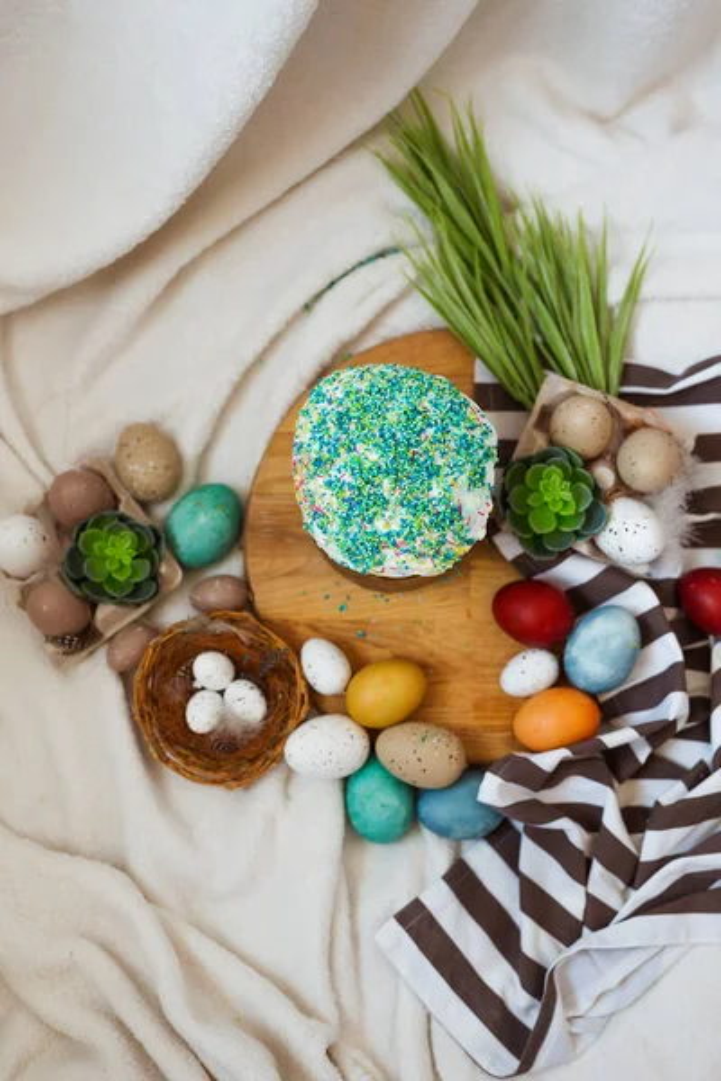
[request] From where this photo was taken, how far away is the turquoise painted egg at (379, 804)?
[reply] 1117 mm
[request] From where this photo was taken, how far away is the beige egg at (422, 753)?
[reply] 1094 mm
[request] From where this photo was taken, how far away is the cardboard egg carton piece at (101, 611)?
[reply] 1150 mm
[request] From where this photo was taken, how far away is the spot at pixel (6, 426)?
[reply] 1191 mm
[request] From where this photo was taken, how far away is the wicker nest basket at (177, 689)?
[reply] 1129 mm
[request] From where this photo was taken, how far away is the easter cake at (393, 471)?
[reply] 1019 mm
